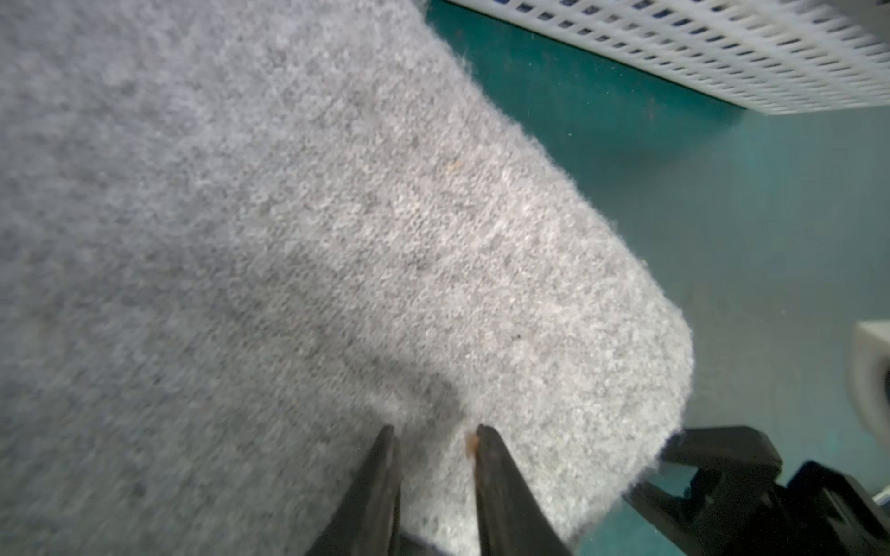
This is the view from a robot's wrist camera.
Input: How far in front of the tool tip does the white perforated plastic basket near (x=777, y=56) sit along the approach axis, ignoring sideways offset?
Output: 9.6 cm
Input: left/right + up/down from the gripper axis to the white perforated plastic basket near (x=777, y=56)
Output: 14.5 cm to the right; 10.5 cm up
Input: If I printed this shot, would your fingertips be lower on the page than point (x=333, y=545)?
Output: no
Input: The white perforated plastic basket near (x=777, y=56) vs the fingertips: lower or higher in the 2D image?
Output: higher
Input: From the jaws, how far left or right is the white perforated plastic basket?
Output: 14.5 cm to the right
